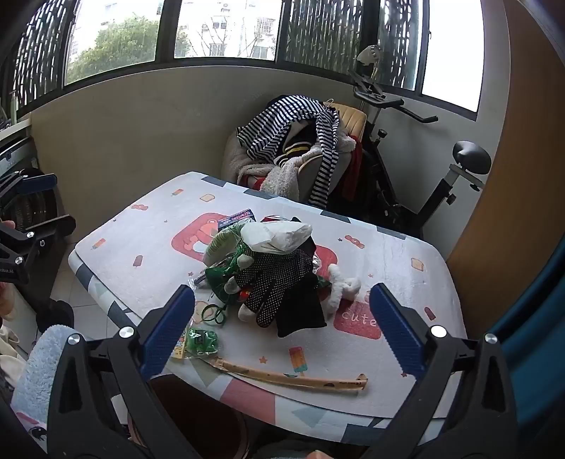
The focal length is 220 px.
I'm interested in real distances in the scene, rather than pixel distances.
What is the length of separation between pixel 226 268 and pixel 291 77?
1241 millimetres

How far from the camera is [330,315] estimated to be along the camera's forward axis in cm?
36.1

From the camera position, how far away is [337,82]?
4.003ft

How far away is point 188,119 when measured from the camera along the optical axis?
1006mm

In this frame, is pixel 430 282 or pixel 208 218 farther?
pixel 208 218

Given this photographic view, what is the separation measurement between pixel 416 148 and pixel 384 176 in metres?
0.32

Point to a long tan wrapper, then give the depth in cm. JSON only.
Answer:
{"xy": [292, 378], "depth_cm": 25.2}

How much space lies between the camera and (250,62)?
1056 mm

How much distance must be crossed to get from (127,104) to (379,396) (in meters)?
1.43

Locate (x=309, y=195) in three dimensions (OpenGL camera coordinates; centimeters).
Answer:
(11.0, 12.7, -87.3)

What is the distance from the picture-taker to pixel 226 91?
3.298ft

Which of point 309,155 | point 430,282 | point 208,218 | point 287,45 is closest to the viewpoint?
point 430,282

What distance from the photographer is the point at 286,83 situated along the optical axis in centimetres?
110.9

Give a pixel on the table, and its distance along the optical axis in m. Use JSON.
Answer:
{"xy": [148, 219], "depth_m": 0.527}

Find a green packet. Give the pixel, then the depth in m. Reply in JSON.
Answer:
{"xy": [201, 340], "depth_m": 0.277}

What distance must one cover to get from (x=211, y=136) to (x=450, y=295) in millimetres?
1288

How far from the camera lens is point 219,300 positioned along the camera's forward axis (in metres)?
0.36

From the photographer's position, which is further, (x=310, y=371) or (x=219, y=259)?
(x=219, y=259)

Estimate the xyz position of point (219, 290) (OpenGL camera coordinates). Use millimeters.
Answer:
(-103, -103, -331)

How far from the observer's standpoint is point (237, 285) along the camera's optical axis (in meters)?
0.33
